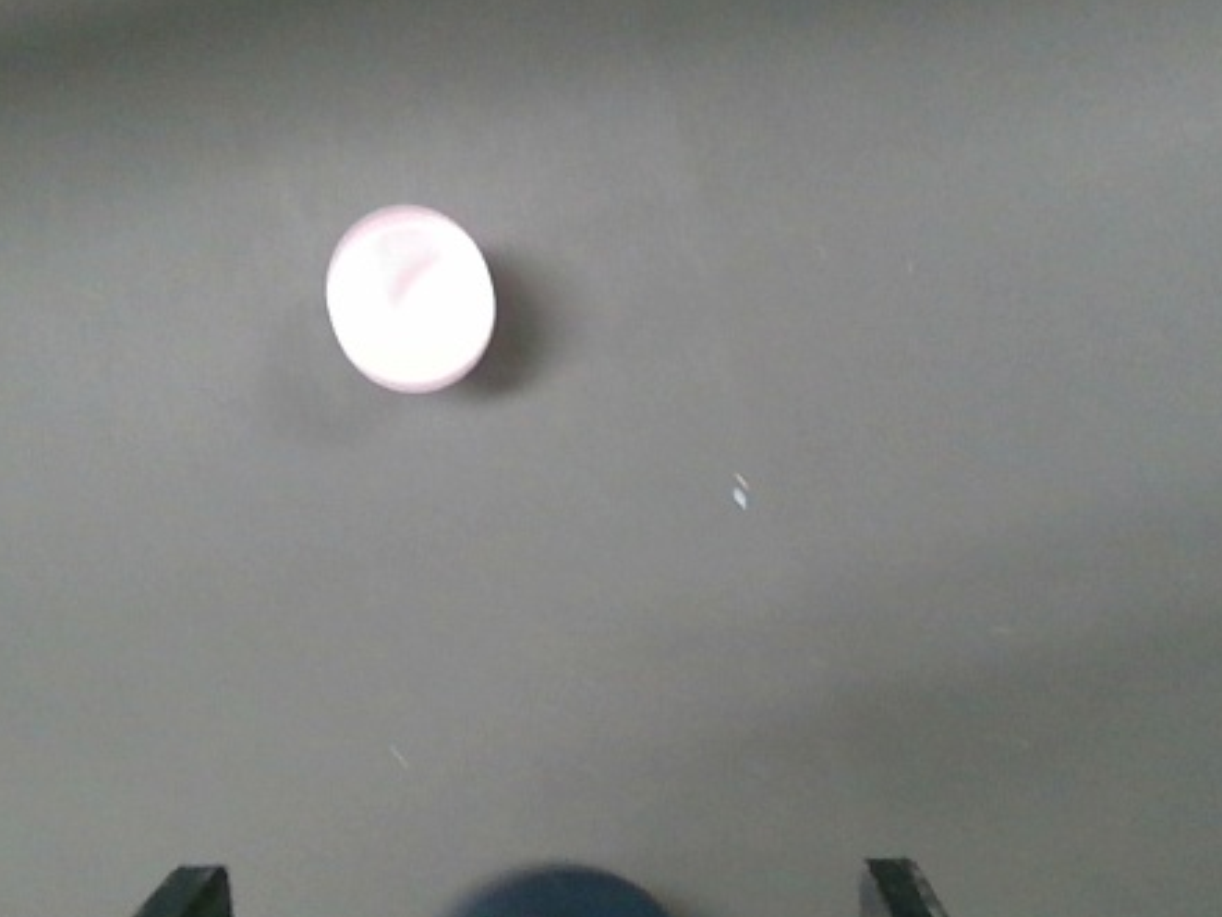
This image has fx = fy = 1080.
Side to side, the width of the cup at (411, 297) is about 3.0in.
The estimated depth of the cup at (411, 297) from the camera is 20.1in.
